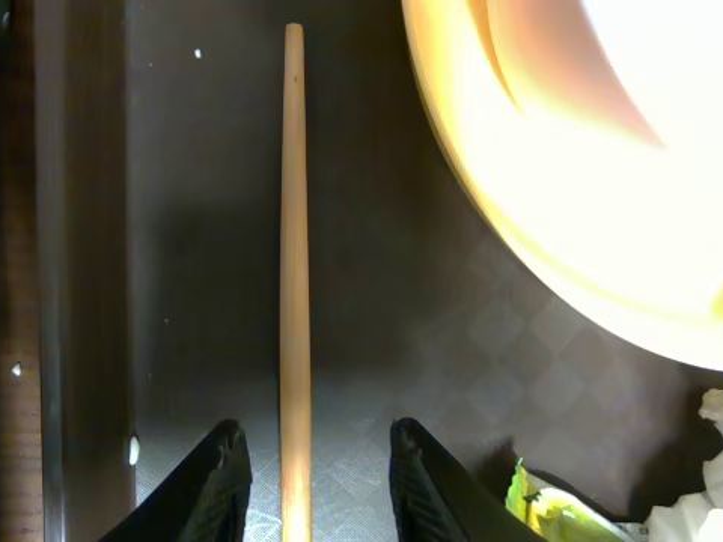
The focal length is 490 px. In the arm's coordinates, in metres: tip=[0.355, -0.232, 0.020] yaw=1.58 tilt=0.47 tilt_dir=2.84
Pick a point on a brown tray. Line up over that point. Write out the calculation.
Brown tray: pixel (431, 375)
Spot straight below the gripper: (293, 410)
Error right in the image ≈ 0.035 m
Error up in the image ≈ 0.008 m
Image right, in the arm's axes = (cos(yaw), sin(yaw)) = (cos(1.58), sin(1.58)) = (-0.009, 1.000)
Image up, in the arm's axes = (-sin(yaw), cos(yaw)) = (-1.000, -0.009)
Move = error right × image right + error up × image up = 0.035 × (-0.009, 1.000) + 0.008 × (-1.000, -0.009) = (-0.008, 0.035) m
Goal = tip + move = (0.355, -0.232) + (-0.008, 0.035) = (0.347, -0.197) m
Length of the move = √((-0.008)² + 0.035²) = 0.036 m
Already lined up (within 0.02 m)? 0.036 ≥ 0.02, so no
